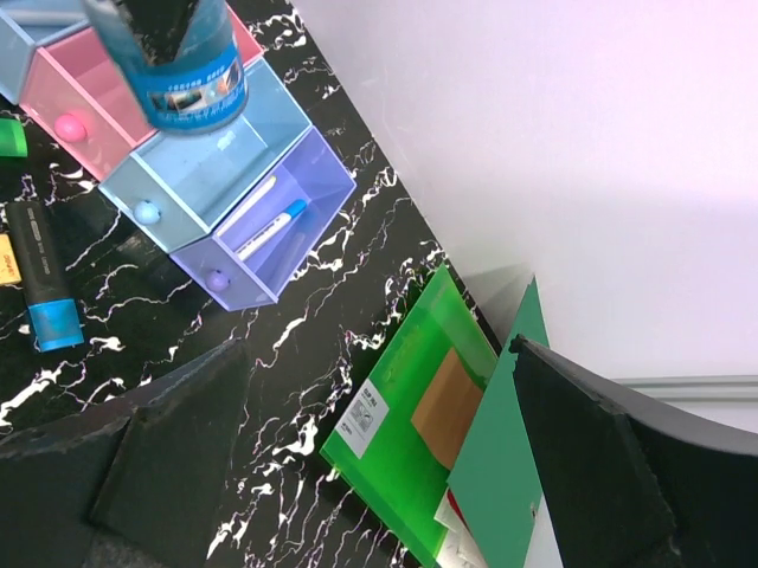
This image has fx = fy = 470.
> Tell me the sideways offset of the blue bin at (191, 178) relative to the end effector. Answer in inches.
Left 7 inches
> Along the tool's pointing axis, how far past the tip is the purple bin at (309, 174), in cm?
33 centimeters
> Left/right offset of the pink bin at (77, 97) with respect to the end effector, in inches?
Left 8 inches
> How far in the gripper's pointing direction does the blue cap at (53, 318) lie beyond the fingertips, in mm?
108 millimeters
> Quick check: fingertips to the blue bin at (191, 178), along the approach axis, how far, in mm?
265 millimeters
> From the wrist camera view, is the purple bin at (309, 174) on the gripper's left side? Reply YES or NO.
YES
